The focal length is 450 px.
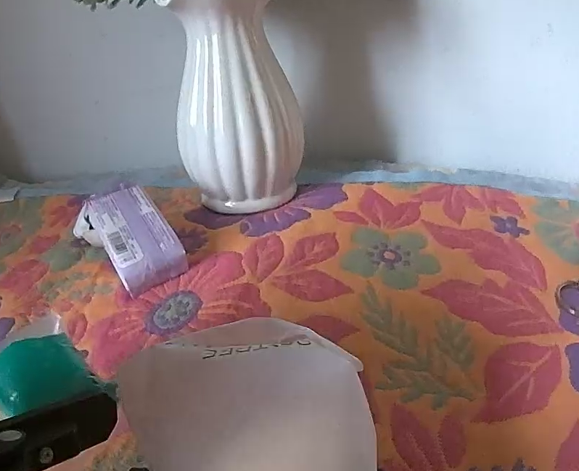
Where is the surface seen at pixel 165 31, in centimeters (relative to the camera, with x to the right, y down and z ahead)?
(-11.1, -20.6, 39.3)

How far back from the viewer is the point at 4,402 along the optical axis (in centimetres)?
12.7

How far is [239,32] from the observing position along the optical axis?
0.280 m

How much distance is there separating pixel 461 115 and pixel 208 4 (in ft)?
0.802

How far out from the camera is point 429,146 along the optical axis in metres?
0.409

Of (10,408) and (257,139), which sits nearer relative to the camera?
(10,408)

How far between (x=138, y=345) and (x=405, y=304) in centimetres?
13.7

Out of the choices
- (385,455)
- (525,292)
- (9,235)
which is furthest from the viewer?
(9,235)

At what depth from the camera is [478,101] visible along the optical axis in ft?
1.241

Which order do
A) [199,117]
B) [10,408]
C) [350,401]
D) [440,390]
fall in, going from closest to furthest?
1. [350,401]
2. [10,408]
3. [440,390]
4. [199,117]

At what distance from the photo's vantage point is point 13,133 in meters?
0.466

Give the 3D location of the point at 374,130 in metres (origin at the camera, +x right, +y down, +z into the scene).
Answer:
(0.079, -0.102, 0.412)

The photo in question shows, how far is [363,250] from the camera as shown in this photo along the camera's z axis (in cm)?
27.1

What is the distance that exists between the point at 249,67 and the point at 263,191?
0.091 m

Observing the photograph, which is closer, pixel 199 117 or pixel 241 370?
pixel 241 370

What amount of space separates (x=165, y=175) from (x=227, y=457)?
0.360 meters

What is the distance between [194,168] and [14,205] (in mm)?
222

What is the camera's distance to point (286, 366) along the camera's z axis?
0.334 feet

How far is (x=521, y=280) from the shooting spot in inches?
9.30

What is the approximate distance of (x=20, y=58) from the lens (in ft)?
1.370

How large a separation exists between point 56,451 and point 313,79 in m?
0.370

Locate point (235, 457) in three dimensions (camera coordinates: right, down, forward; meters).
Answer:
(-0.012, 0.048, 0.088)

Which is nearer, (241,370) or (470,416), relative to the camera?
(241,370)
